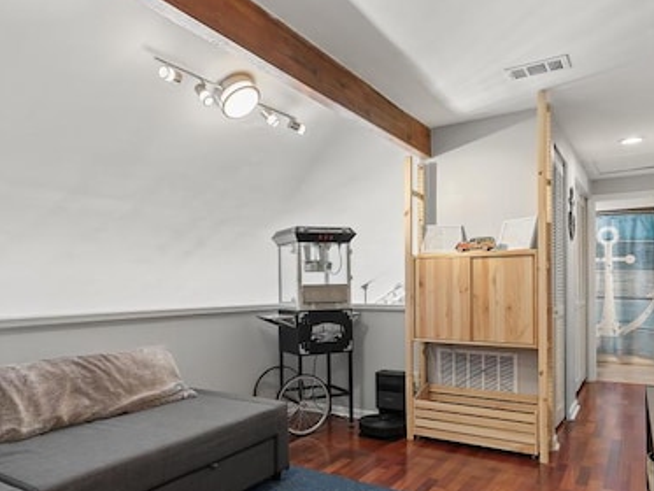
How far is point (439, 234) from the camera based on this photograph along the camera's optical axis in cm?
417

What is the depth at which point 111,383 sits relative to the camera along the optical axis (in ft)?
9.09

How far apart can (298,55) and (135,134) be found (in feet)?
3.30

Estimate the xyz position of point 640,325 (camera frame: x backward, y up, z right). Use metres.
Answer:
(-7.93, -1.16, 4.44)

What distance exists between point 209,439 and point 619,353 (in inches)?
295

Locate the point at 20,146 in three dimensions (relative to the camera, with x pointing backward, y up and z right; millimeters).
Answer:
(-2464, 483, -1502)

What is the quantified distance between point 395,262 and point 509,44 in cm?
288

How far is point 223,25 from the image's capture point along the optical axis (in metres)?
2.11

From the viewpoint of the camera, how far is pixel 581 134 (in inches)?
182

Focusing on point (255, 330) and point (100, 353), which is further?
point (255, 330)

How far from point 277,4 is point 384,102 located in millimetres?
1359

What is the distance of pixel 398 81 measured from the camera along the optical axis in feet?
10.7

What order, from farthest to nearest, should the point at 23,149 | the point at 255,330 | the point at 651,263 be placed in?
the point at 651,263, the point at 255,330, the point at 23,149

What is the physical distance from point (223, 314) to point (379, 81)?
81.7 inches

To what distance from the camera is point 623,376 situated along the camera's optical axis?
6.82m

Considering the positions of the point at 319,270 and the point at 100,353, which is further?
the point at 319,270

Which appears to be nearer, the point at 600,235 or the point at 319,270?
the point at 319,270

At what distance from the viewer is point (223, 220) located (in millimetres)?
3966

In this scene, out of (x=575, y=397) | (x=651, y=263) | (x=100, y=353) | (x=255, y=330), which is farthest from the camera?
(x=651, y=263)

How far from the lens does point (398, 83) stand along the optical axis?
3280mm

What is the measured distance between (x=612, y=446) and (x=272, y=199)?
122 inches

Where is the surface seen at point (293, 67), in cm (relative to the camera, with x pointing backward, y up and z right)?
(-256, 85, -17)

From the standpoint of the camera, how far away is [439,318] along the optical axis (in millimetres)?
3897
